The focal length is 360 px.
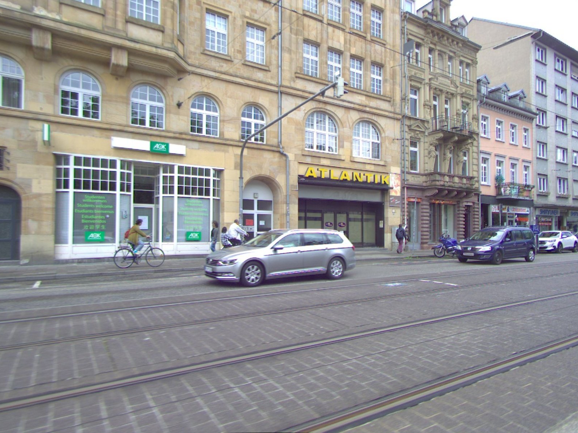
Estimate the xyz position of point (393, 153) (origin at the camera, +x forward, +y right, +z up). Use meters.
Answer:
(23.53, 6.78, 3.91)

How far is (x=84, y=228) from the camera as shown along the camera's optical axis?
13684 millimetres

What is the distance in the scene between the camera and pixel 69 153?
13379 millimetres

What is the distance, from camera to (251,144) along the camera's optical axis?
17.8 metres

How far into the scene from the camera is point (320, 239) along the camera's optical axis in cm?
1087

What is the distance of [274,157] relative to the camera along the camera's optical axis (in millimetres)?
18493

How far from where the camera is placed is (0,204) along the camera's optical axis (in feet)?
40.9

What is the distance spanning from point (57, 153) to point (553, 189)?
136 ft

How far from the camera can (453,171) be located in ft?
88.2

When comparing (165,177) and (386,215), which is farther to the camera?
(386,215)

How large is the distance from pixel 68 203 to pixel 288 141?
10.7m

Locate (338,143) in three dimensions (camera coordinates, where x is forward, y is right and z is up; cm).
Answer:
(2107, 288, 413)

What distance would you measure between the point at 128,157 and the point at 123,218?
244 centimetres

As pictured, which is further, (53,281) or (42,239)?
(42,239)

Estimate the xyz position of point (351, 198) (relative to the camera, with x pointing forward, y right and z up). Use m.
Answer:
(21.84, 3.76, 1.04)

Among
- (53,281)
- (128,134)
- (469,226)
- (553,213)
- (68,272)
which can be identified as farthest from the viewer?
(553,213)

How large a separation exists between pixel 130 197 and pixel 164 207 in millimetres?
1502

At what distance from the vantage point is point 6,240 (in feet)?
41.1

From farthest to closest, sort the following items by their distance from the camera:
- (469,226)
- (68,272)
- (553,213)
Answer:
(553,213) > (469,226) > (68,272)

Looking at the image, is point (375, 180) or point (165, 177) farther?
point (375, 180)

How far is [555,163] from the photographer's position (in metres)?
36.4

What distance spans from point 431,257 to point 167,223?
1293 cm

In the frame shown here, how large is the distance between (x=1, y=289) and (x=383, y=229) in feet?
64.7
